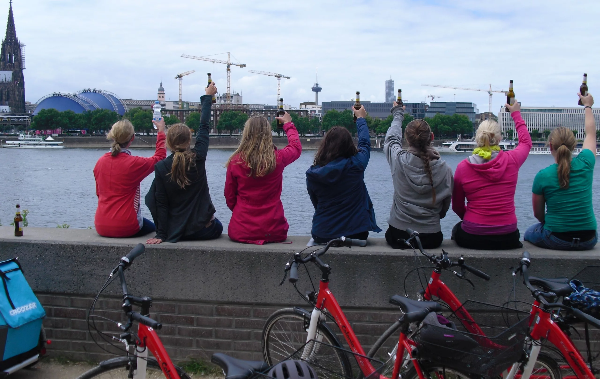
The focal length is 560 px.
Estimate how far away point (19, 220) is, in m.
4.332
